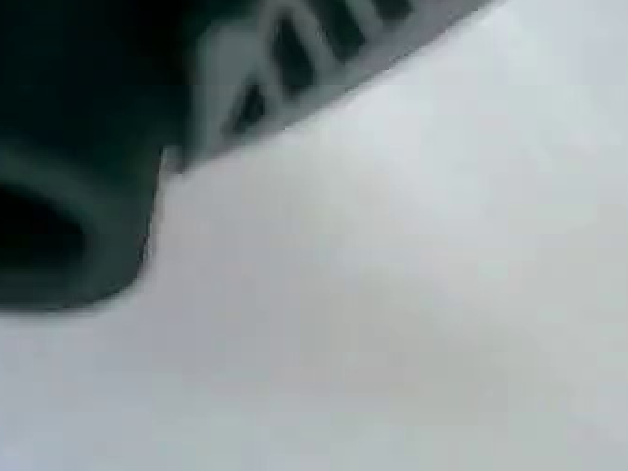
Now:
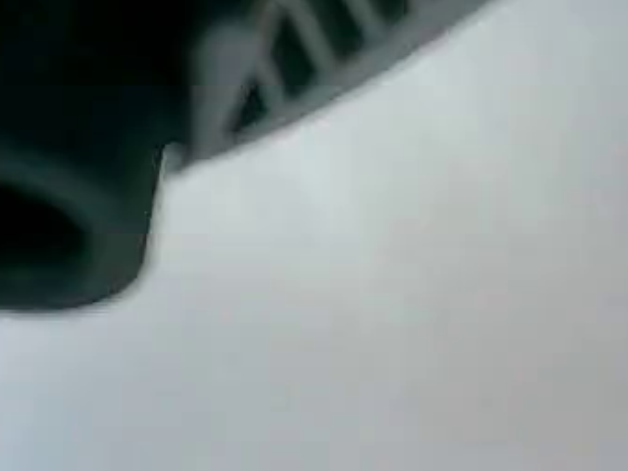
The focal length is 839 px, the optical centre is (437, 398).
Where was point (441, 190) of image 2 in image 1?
[375, 116]
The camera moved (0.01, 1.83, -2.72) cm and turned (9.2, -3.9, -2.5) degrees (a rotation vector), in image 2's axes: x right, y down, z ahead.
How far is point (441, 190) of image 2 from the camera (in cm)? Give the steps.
In image 1: (375, 116)
Lens distortion: small
With the camera's turn undone = (375, 116) rotated by (-9.2, 3.9, 2.5) degrees = (443, 259)
Disparity in y = 259 - 190 = 69 px
Pixels from centre = 259 - 398 = -139 px
Depth = (focal length × move down - pixels from centre × move ahead) / disparity = (839 × 1.83 - (-139) × (-2.72)) / 69 = (1535.37 - 378.08) / 69 = 1157.29 / 69 = 16.8 cm
